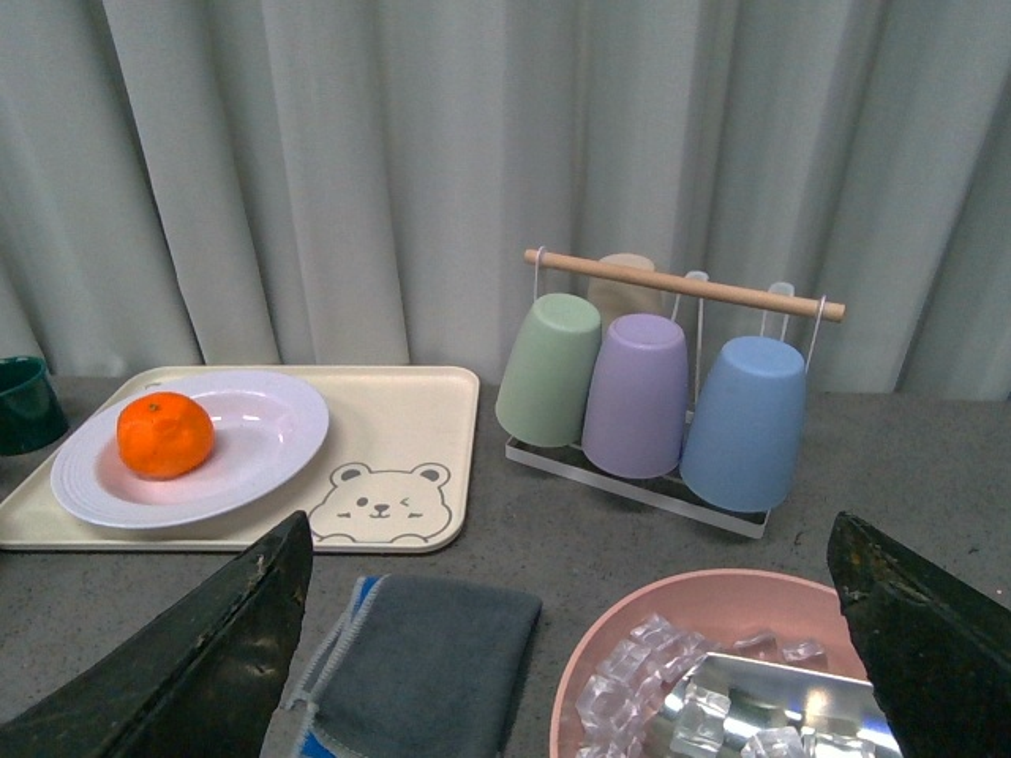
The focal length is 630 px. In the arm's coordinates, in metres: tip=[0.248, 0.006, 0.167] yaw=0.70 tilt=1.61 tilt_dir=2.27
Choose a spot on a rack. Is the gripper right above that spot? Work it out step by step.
Rack: pixel (683, 283)
Where the gripper would land: below the image
Offset right in the image ≈ 0.125 m
Offset up in the image ≈ 0.390 m
Image right, in the arm's axes = (cos(yaw), sin(yaw)) = (cos(0.70), sin(0.70)) = (0.765, 0.644)
Image up, in the arm's axes = (-sin(yaw), cos(yaw)) = (-0.644, 0.765)
Move = offset right · image right + offset up · image up = 0.125 · (0.765, 0.644) + 0.390 · (-0.644, 0.765) = (-0.156, 0.379) m
New position = tip + move = (0.248, 0.006) + (-0.156, 0.379) = (0.092, 0.385) m
Distance to move = √((-0.156)² + 0.379²) = 0.410 m
Lined up (within 0.02 m)? 0.410 ≥ 0.02, so no
